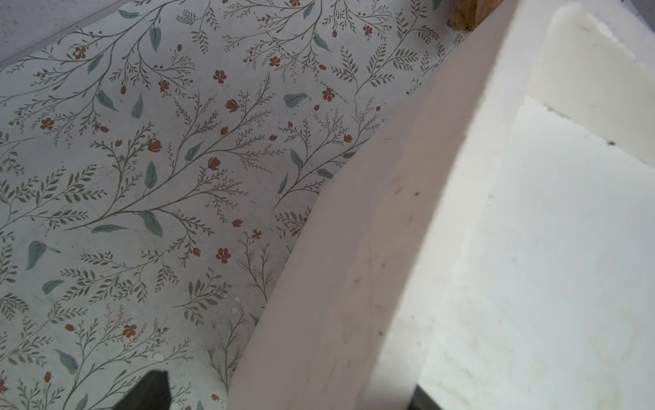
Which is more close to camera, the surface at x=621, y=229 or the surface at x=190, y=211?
surface at x=621, y=229
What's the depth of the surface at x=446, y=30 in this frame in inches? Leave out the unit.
16.9
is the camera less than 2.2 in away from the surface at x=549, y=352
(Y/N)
N
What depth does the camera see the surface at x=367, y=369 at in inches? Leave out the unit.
2.9
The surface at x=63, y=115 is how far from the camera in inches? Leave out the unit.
12.6
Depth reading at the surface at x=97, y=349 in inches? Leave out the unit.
11.1
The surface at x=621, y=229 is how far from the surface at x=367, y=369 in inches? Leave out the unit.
5.3
